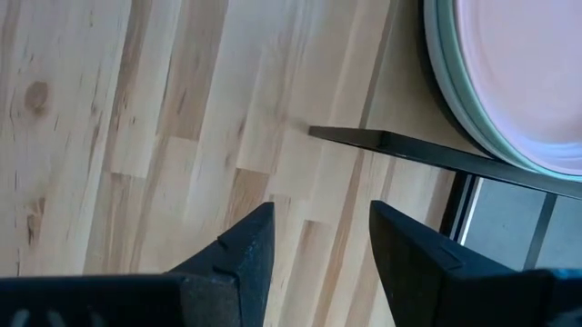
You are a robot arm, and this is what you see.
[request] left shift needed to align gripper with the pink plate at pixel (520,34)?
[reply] No
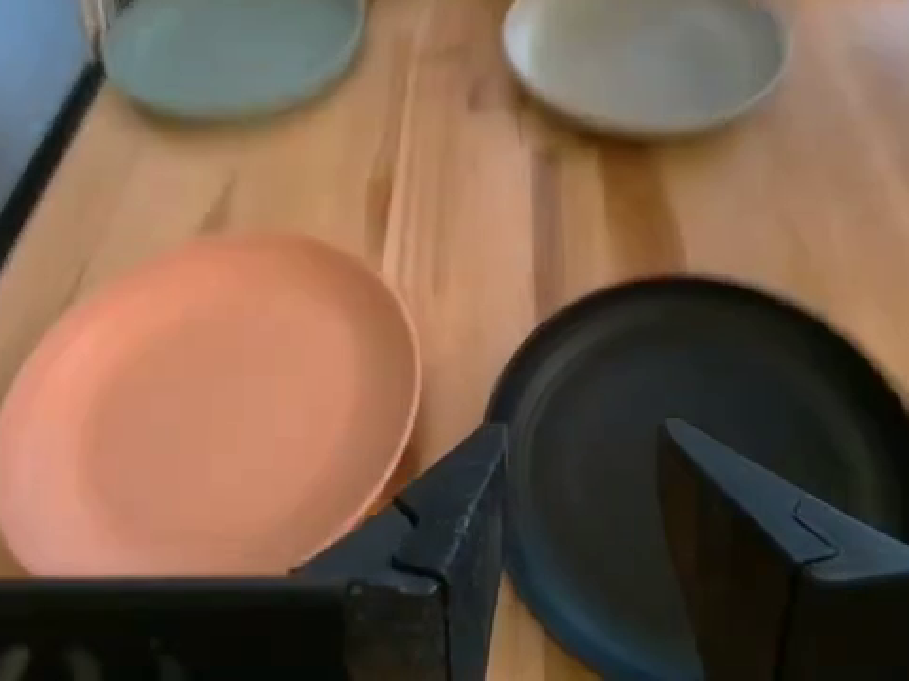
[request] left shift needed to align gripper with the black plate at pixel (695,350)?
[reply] No
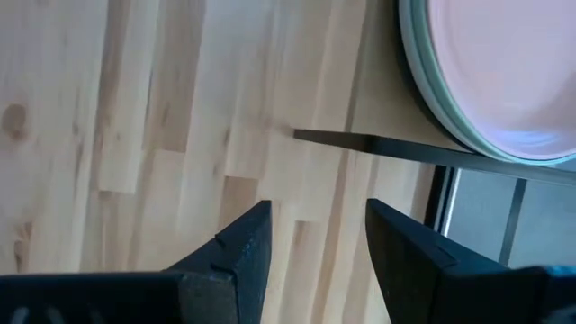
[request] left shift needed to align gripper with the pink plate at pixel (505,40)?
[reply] No
